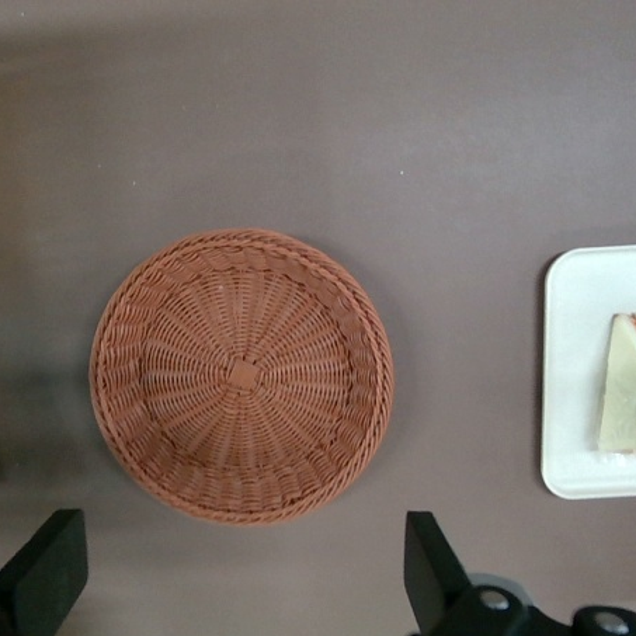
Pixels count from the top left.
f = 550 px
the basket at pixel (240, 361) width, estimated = 28.9 cm
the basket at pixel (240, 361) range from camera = 55.7 cm
